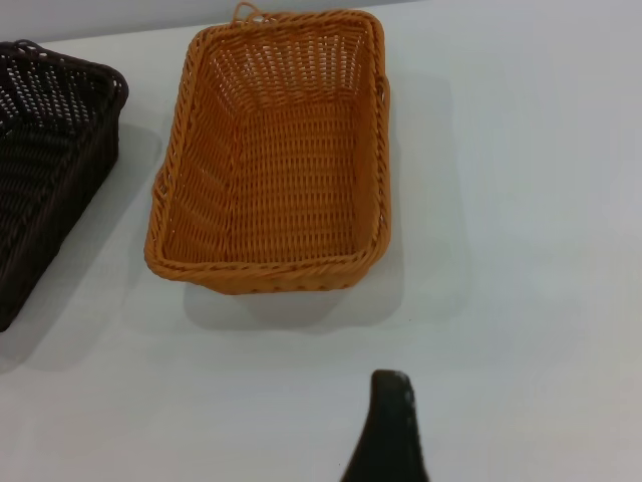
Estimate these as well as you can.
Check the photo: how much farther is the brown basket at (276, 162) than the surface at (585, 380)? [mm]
141 mm
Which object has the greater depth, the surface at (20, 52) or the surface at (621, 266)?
the surface at (20, 52)
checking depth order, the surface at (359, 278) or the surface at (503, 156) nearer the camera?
the surface at (359, 278)
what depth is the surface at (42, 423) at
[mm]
498 mm
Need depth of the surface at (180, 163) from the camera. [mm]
518 mm
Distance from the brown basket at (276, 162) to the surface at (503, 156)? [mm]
213 mm
